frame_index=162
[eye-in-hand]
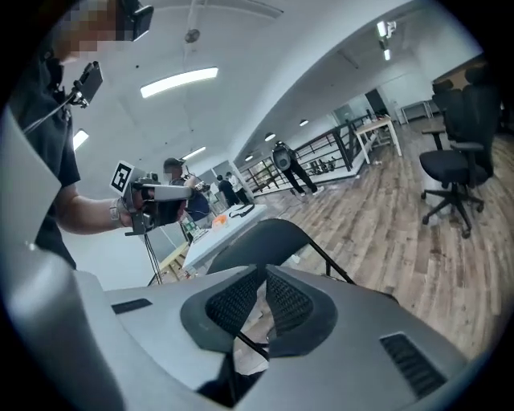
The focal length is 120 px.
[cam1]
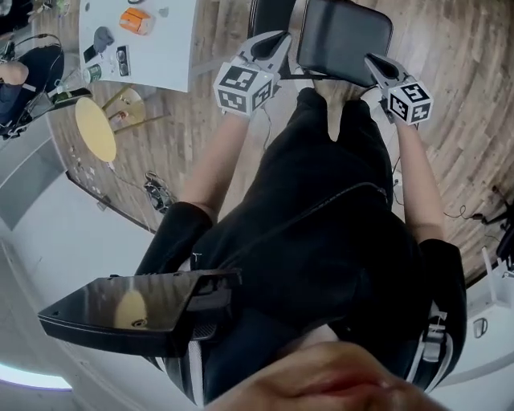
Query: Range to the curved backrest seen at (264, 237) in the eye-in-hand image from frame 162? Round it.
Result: around 44 centimeters
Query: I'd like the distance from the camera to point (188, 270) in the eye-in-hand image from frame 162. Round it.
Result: around 56 centimeters
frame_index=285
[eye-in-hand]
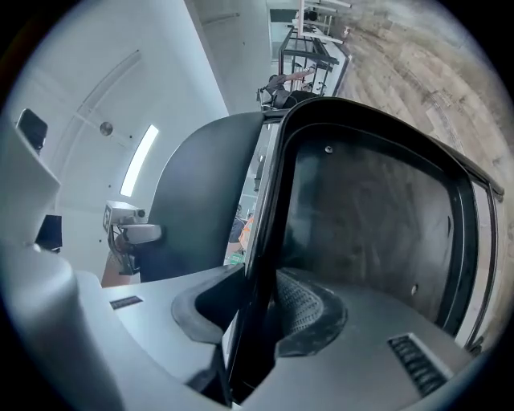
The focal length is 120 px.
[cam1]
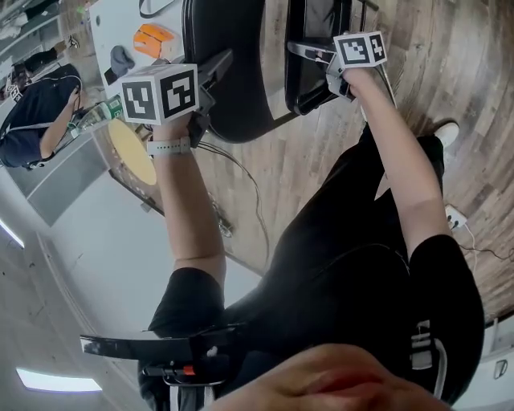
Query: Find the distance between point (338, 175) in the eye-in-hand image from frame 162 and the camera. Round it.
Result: around 231 centimeters
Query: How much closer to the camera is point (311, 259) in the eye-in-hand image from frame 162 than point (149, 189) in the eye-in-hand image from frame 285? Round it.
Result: 127 centimeters
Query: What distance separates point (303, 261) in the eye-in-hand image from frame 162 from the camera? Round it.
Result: around 111 centimeters
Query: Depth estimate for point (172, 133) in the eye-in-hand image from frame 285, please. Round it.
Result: around 241 centimeters
